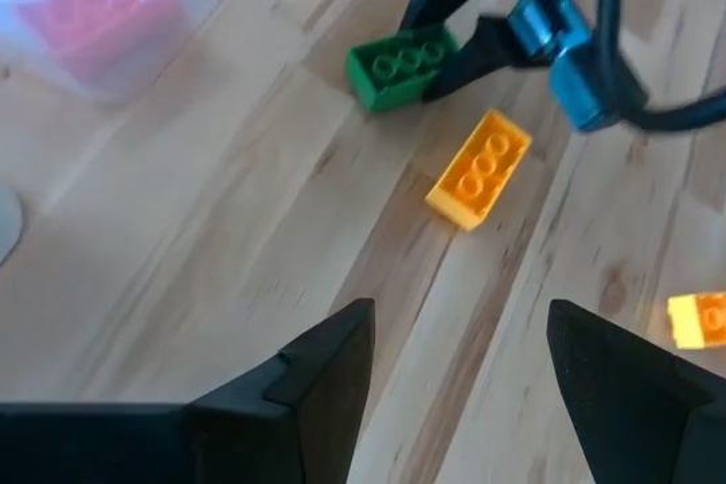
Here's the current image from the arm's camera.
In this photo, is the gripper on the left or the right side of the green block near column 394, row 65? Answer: right
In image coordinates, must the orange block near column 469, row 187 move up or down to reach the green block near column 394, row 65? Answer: up
